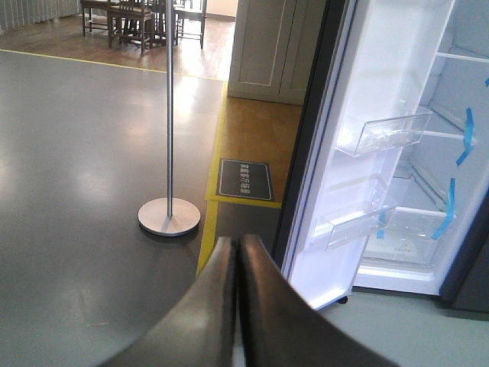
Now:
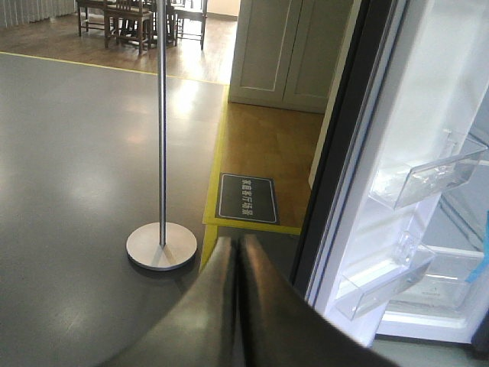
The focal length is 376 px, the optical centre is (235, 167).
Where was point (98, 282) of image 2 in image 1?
[114, 245]
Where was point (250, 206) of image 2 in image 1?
[247, 186]
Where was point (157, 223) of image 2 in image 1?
[164, 198]
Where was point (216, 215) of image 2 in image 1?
[217, 193]
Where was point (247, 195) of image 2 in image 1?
[245, 177]
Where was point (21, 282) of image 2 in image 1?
[47, 244]
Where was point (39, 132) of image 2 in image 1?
[52, 122]
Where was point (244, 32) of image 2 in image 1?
[241, 32]
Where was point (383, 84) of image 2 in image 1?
[343, 58]
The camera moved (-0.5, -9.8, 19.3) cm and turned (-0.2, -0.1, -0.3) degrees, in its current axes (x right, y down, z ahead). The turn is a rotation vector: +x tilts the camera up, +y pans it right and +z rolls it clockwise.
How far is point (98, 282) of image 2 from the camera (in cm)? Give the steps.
Match in image 1: (114, 245)
Lens distortion: small
Without the rotation = (114, 245) rotated by (0.2, 0.1, 0.3) degrees = (114, 243)
Shift in y = 243 - 282 = -39 px
Pixels from centre = 243 - 167 = 76 px
Depth = (focal length * move down - pixels from centre * move ahead) / shift = (376 * (-9.8) - 76 * 19.3) / (-39) = (-3684.8 - 1466.8) / (-39) = -5151.6 / (-39) = 132.1 cm
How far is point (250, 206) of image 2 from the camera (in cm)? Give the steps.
Match in image 1: (247, 186)
Lens distortion: small
Without the rotation = (247, 186) rotated by (0.2, 0.1, 0.3) degrees = (248, 185)
Shift in y = 185 - 206 = -21 px
Pixels from centre = 185 - 167 = 18 px
Depth = (focal length * move down - pixels from centre * move ahead) / shift = (376 * (-9.8) - 18 * 19.3) / (-21) = (-3684.8 - 347.4) / (-21) = -4032.2 / (-21) = 192.0 cm
